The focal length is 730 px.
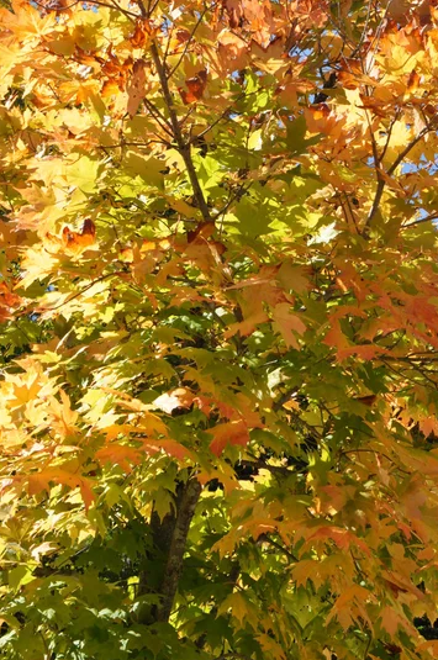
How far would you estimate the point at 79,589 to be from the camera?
9.77 feet

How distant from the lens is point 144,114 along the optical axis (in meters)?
2.75

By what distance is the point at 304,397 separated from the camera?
373 centimetres

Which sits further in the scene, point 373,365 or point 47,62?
point 373,365

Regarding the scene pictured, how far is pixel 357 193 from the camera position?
9.71ft

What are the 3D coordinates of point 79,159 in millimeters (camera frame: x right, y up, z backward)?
(-458, 560, -2391)

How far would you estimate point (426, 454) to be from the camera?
2678 mm

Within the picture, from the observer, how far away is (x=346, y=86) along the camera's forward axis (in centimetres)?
293

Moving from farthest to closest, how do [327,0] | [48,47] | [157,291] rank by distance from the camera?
[327,0] > [157,291] > [48,47]

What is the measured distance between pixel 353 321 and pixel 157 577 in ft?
5.16

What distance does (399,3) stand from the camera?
2.88 meters

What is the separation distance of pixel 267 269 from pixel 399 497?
89 cm

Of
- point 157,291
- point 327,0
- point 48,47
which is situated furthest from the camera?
point 327,0

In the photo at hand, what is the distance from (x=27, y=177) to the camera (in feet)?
11.8

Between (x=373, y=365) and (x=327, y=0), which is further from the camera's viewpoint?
(x=327, y=0)

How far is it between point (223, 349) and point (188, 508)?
41.0 inches

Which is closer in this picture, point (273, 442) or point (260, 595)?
point (273, 442)

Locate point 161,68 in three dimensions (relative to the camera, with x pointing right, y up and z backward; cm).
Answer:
(-19, 85, -236)

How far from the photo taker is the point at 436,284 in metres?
2.63

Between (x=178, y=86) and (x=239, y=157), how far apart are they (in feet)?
1.06

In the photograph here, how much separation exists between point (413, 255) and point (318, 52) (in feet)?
4.42

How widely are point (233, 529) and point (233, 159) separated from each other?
4.71 feet

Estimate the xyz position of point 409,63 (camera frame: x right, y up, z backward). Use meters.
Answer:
(0.63, 0.88, -2.42)
